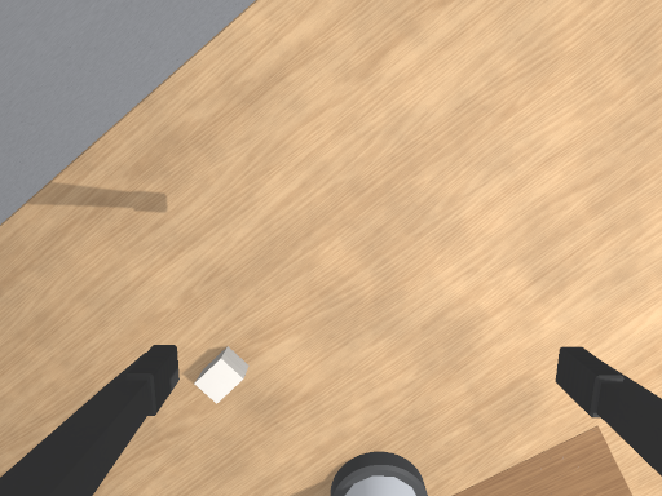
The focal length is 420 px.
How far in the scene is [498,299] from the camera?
357 millimetres

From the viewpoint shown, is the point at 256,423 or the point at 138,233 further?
the point at 256,423

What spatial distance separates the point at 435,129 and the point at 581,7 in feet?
0.45

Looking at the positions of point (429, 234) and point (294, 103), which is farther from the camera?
point (429, 234)

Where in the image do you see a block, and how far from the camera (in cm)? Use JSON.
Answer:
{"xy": [221, 375], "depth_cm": 34.5}

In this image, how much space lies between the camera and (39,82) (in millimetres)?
1081

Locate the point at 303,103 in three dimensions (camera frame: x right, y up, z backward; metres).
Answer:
(-0.022, 0.113, -0.325)

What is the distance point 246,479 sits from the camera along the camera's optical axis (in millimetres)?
391

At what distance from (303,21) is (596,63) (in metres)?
0.23

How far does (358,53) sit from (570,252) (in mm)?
238

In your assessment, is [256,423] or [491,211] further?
[256,423]

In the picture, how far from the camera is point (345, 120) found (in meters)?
0.33

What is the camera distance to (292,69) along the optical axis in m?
0.32

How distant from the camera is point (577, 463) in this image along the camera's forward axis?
0.39 meters

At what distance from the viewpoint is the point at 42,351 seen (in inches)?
14.37

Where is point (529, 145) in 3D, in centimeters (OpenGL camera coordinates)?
(15.8, 8.2, -33.2)

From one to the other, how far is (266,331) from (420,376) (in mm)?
143

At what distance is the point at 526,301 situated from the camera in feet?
1.17
